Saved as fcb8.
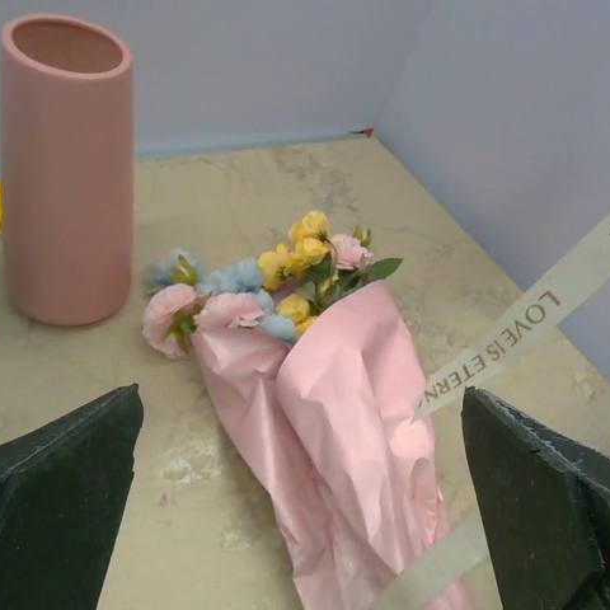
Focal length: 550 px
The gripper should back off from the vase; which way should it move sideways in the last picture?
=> right
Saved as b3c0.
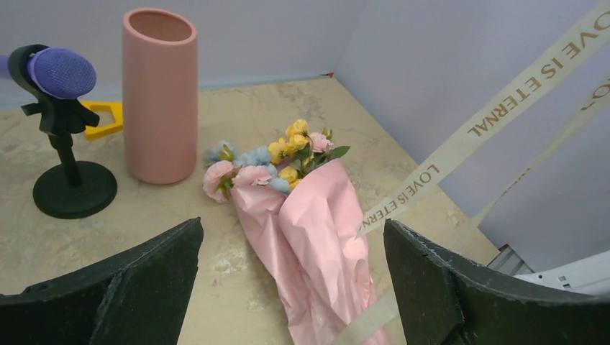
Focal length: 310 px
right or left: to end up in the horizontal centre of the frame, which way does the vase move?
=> right
